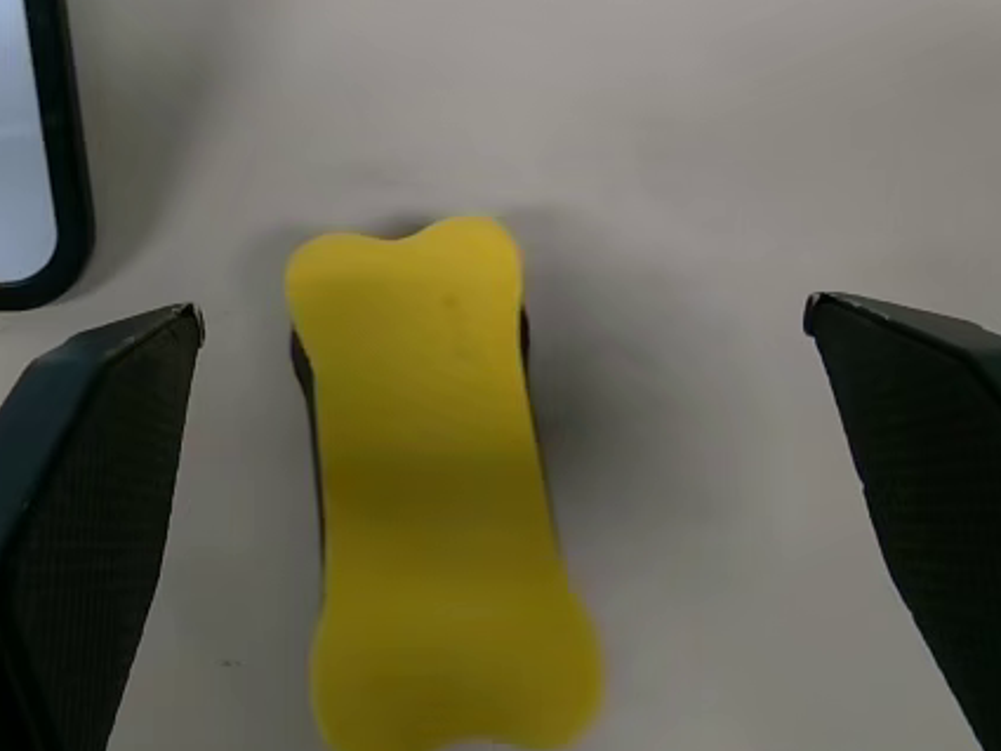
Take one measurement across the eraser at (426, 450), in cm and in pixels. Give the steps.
True size ≈ 6.5 cm
Edge pixels: (398, 239), (465, 743)
Apparent size = √((465 - 398)² + (743 - 239)²) = 508 px
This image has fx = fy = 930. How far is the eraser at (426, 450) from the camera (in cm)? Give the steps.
Depth = focal length · true size / apparent size = 930 · 6.5 / 508 = 11.9 cm
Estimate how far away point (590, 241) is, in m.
0.15
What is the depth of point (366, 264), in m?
0.13
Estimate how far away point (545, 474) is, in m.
0.13
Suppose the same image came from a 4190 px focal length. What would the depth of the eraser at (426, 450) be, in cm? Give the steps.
Depth = focal length · true size / apparent size = 4190 · 6.5 / 508 = 53.6 cm
